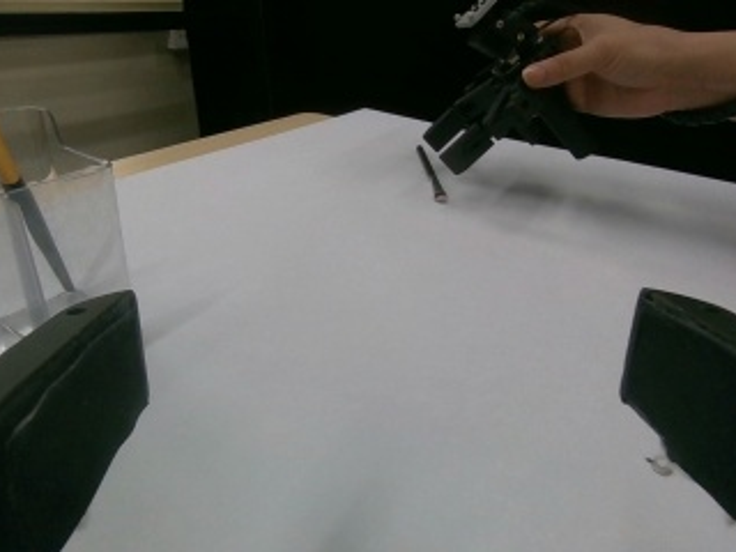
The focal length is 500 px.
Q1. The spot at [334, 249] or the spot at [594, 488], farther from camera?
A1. spot at [334, 249]

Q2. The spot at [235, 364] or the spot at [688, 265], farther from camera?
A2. spot at [688, 265]

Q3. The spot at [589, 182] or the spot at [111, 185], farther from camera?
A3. spot at [589, 182]

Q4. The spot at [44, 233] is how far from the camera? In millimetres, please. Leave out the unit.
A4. 192

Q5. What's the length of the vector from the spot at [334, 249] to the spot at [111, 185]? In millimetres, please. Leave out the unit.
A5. 166

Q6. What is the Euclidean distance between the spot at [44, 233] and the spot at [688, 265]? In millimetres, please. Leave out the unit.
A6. 410

